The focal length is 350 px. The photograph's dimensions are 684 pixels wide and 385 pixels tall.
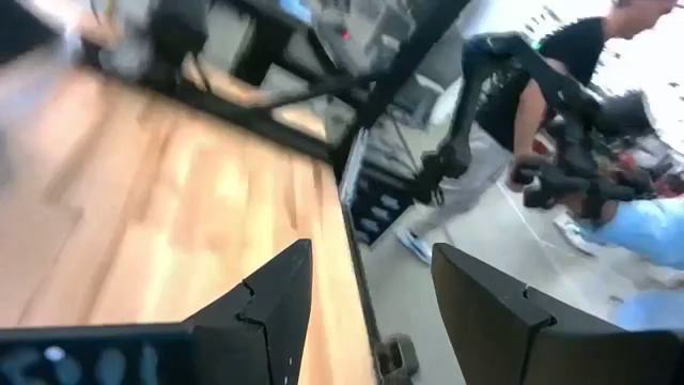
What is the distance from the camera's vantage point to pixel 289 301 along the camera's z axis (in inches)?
2.84

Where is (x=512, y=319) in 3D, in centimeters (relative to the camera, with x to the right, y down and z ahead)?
(3.2, 2.4, 6.6)

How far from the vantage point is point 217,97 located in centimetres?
64.7

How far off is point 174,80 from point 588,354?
0.671 meters

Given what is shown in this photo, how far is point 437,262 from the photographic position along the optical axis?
0.101 meters

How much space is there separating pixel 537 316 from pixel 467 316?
0.071 feet

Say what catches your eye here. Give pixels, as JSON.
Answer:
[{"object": "table", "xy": [214, 203]}]

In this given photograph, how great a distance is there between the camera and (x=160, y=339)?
3.4 centimetres

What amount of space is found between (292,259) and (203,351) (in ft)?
0.171

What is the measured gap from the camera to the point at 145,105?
1.966ft

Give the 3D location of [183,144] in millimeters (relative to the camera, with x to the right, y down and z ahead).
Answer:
(-270, -85, 575)

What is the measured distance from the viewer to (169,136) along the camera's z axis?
57.3 centimetres

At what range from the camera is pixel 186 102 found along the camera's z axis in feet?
2.076

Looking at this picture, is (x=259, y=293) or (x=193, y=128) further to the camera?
(x=193, y=128)

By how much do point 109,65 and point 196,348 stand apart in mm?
689

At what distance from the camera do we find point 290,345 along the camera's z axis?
76 mm

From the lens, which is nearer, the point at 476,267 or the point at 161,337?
the point at 161,337
